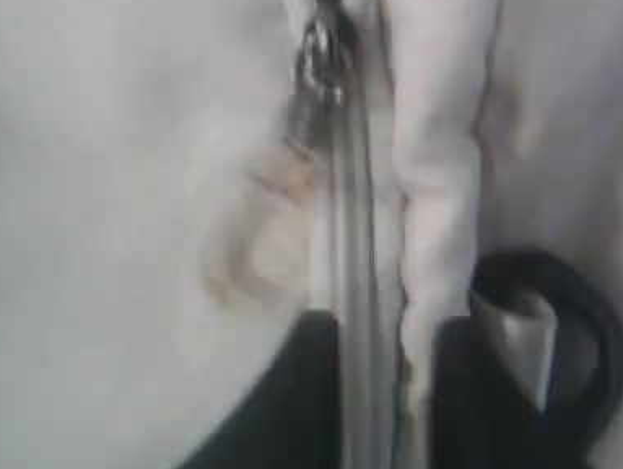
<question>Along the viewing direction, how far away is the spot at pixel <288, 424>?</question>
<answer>It's 8.8 centimeters away.</answer>
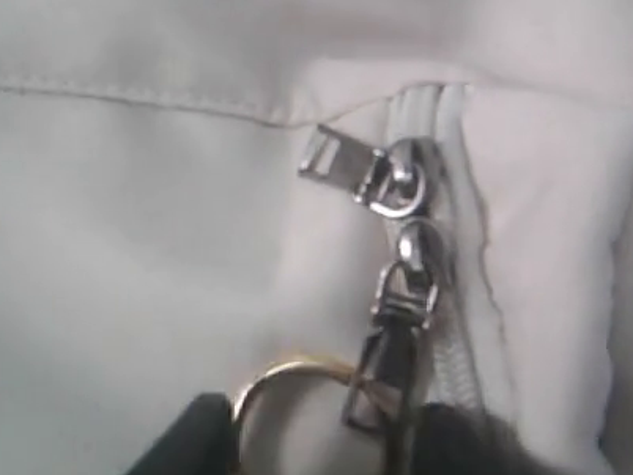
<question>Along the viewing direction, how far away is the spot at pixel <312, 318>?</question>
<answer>It's 12.2 centimeters away.</answer>
